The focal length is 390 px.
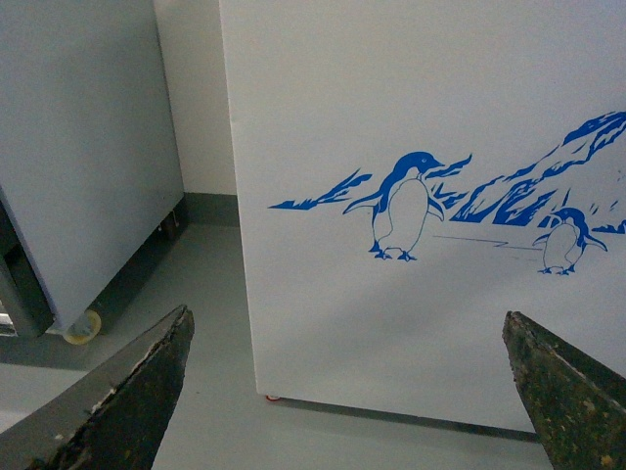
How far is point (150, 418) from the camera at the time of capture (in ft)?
0.26

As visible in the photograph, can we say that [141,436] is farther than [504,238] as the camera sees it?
No

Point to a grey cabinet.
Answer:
(79, 147)

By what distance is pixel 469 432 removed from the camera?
0.57 meters

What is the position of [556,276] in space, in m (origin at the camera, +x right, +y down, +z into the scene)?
(0.256, 0.038, 0.408)

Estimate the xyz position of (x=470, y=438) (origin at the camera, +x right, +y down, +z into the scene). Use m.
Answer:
(0.232, 0.289, 0.566)

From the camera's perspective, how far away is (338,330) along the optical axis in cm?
49.9

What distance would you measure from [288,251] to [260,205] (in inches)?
2.46

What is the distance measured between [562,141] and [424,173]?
12.1cm

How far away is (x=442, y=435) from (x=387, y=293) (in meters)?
0.27

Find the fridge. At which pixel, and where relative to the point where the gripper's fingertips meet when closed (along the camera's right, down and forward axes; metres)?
(411, 147), offset (0.084, -0.109, 0.267)

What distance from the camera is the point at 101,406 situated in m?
0.06

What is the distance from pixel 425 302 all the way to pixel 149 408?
1.342ft

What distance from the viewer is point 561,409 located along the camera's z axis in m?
0.08

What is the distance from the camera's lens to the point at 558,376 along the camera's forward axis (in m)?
0.08

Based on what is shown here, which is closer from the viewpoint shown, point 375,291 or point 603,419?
point 603,419

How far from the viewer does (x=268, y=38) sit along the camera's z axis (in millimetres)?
341

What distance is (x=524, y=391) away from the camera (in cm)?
9.1

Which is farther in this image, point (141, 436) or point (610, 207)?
point (610, 207)
